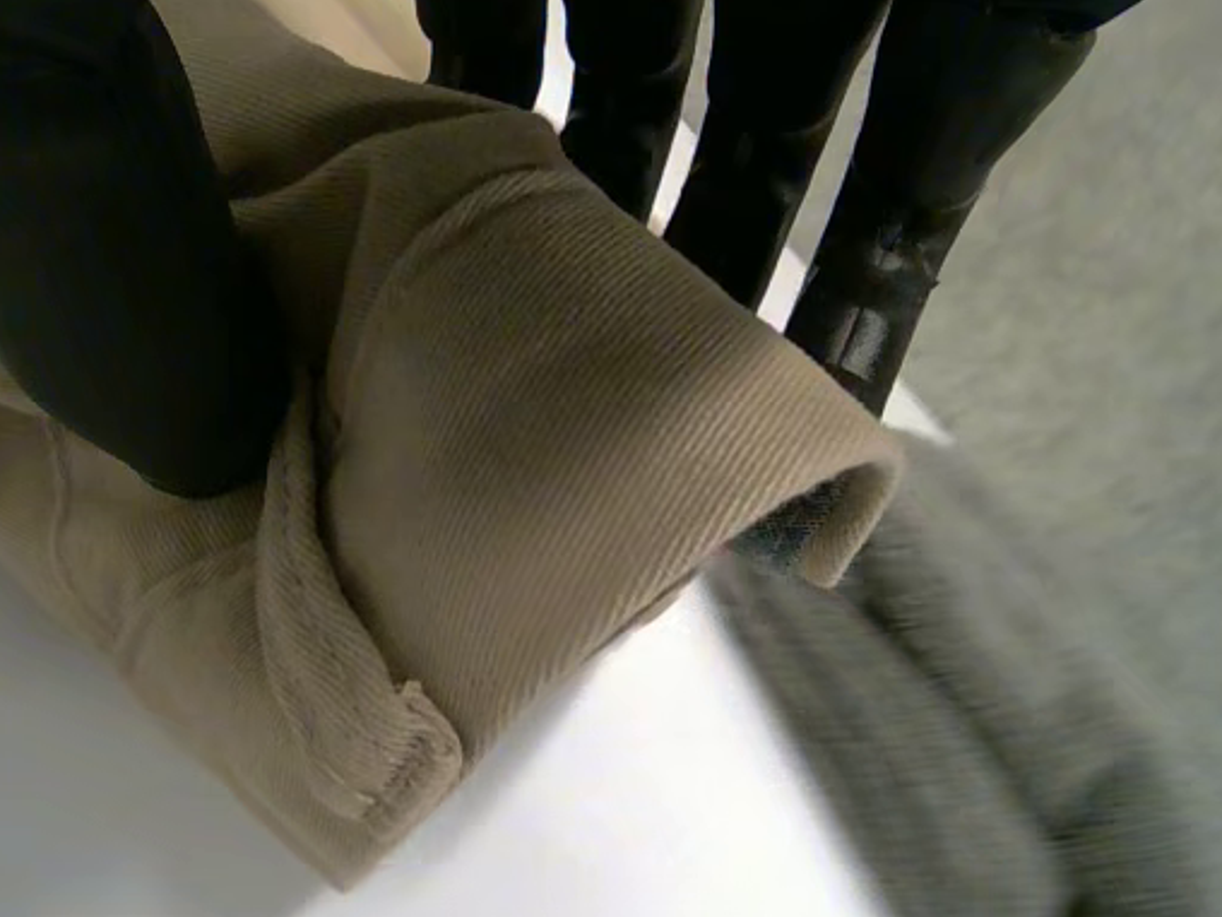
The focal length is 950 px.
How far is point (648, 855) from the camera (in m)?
0.219
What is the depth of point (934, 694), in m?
0.258
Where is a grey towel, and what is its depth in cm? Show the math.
Location: (997, 768)
Edges: (881, 884), (1162, 723)
Size in pixels = sqrt((1162 - 881)^2 + (884 - 723)^2) = 324 px
Real size ≈ 9.0 cm
Depth = focal length * real size / size in pixels = 950 * 9.0 / 324 = 26.4 cm
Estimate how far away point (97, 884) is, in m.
0.141
